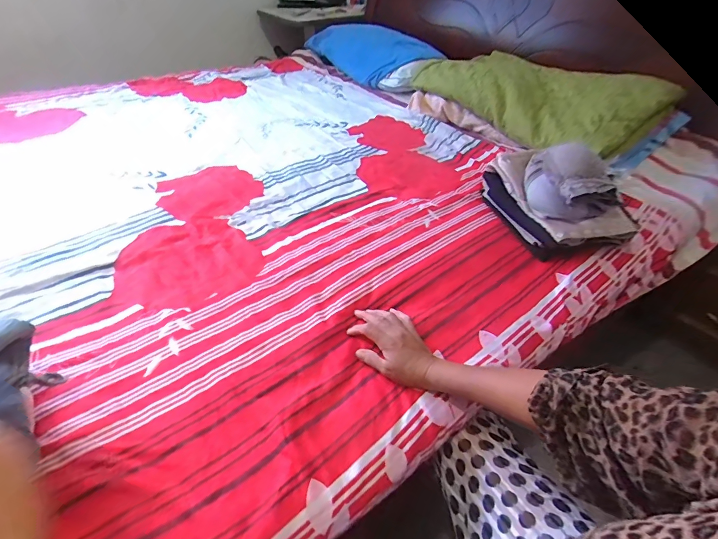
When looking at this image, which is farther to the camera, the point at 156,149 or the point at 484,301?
the point at 156,149

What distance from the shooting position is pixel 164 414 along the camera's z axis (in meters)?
0.510

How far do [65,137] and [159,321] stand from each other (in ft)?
3.036

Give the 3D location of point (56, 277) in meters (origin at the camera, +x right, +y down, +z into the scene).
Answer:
(-0.540, 0.014, 0.686)

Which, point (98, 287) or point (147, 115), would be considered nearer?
point (98, 287)

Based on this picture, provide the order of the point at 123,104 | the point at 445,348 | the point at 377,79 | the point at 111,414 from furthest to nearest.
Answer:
the point at 377,79, the point at 123,104, the point at 445,348, the point at 111,414

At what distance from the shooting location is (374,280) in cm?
73.8

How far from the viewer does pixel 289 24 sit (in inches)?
83.09

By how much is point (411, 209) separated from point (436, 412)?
496 millimetres

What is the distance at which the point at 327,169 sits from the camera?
3.372ft

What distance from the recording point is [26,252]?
733mm

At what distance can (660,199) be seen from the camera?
41.31 inches

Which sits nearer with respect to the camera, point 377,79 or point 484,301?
point 484,301

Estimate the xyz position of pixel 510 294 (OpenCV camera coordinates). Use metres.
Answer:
(0.291, 0.048, 0.741)

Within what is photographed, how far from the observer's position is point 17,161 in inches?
42.25

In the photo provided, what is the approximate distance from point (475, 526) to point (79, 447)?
51.9 centimetres

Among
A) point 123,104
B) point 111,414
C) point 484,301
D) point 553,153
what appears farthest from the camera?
point 123,104

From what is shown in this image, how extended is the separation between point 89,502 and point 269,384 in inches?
9.15

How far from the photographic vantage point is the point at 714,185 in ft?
3.812

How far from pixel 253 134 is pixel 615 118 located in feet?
3.714

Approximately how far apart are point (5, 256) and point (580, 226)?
3.703ft

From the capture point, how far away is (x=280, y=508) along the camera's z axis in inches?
18.02

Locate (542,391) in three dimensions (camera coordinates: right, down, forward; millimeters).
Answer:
(217, 144, 455)
